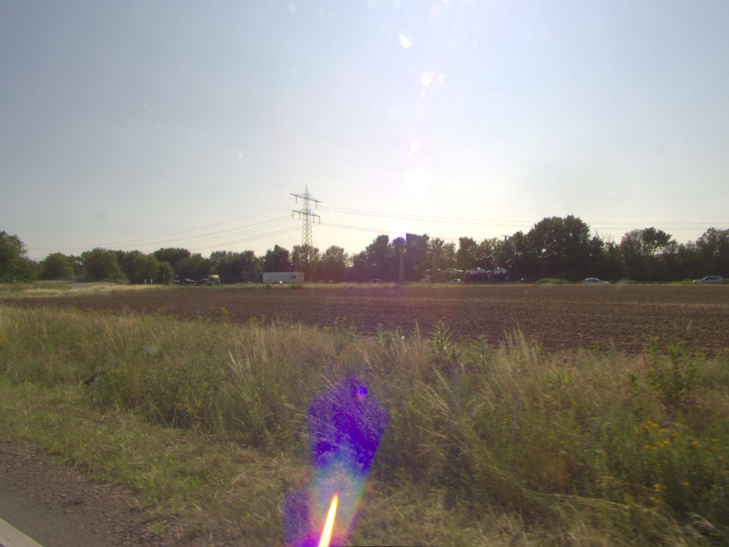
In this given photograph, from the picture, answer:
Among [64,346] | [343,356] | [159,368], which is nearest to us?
[343,356]

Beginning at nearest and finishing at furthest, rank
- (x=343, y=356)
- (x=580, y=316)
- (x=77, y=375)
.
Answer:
(x=343, y=356)
(x=77, y=375)
(x=580, y=316)

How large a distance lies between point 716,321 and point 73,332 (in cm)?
1638

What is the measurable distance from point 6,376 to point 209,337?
11.9 ft

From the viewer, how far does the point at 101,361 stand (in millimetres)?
8552

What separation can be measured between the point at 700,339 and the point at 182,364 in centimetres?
1002

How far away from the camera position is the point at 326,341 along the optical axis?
7.36 m

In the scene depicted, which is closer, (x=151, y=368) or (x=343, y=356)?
(x=343, y=356)

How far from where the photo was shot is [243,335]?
8442mm

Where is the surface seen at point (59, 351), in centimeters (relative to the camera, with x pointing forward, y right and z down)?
(957, -639, 158)

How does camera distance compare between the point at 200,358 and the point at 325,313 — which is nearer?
the point at 200,358

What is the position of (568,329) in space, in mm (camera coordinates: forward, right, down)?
(10692, 4960, 1305)

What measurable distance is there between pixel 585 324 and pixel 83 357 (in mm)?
11624

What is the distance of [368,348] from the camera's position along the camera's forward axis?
248 inches

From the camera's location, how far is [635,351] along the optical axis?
25.8 ft

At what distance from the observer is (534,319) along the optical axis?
1326cm

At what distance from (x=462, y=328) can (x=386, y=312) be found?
17.7 feet

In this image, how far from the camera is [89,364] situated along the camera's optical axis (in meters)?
8.44

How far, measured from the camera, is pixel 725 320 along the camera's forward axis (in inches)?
479

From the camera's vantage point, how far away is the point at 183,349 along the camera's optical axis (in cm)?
799

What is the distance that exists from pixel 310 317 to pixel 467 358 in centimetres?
935

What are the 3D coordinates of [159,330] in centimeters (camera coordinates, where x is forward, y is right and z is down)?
(979, -443, 118)

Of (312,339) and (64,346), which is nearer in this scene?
(312,339)
